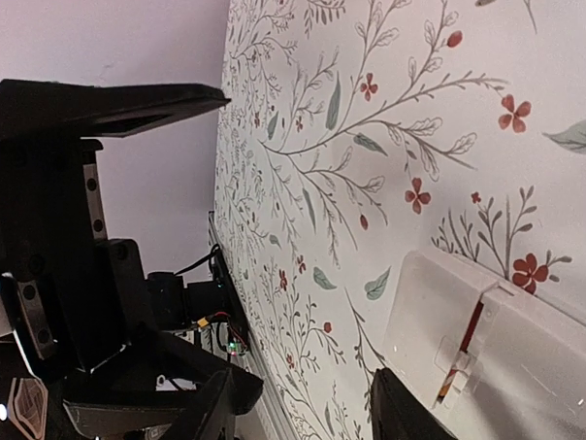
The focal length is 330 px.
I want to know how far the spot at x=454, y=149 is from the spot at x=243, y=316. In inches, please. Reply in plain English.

distance from the spot at x=454, y=149 to the spot at x=243, y=316 is roughly 15.3 in

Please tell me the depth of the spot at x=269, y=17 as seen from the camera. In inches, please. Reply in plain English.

The camera is separated from the spot at x=269, y=17 by 11.1 in.

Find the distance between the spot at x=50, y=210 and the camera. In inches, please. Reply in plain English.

From the lens, the spot at x=50, y=210 is about 4.1 in away.

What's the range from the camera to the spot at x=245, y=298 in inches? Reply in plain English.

The picture puts the spot at x=245, y=298 at a depth of 16.7 in.

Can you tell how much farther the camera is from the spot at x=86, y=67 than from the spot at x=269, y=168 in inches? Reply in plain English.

The additional distance from the camera to the spot at x=86, y=67, beyond the spot at x=269, y=168, is 5.9 in.

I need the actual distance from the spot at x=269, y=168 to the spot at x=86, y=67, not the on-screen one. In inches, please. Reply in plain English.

The distance from the spot at x=269, y=168 to the spot at x=86, y=67 is 16.7 in.

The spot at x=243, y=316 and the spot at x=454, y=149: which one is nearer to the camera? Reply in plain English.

Of the spot at x=243, y=316 and the spot at x=454, y=149, the one in front from the camera's view is the spot at x=454, y=149.

